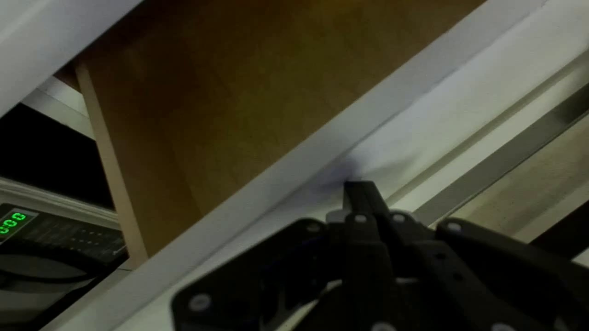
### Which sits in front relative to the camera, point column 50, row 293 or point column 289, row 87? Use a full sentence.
Weighing point column 50, row 293 against point column 289, row 87 for camera distance, the nearer is point column 289, row 87.

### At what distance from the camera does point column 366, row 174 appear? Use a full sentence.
Measured from the camera, point column 366, row 174 is 0.172 m away.

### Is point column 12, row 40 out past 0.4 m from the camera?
No.

